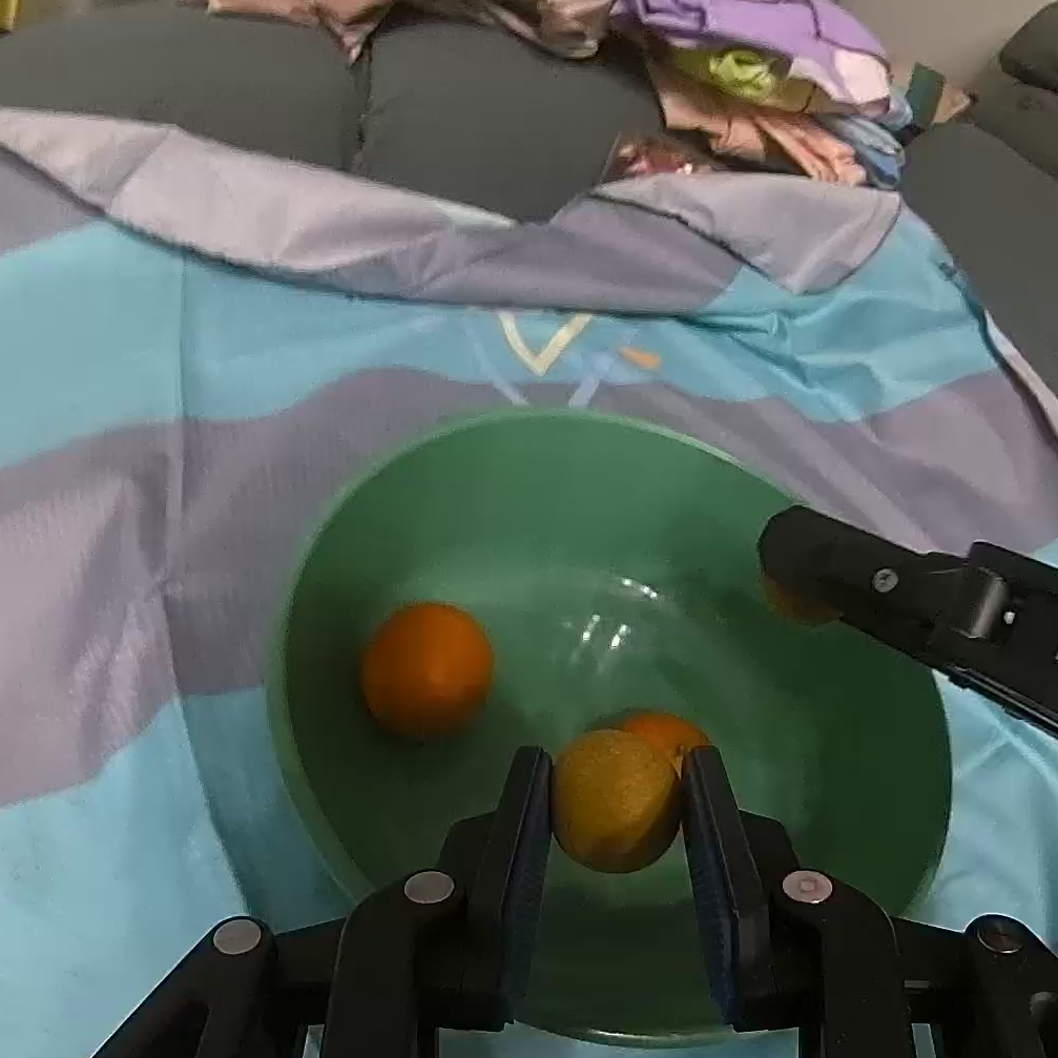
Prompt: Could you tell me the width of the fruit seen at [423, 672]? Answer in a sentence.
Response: I'd say 0.042 metres.

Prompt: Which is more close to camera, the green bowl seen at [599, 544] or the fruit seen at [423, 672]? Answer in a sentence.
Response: It looks like the fruit is nearer.

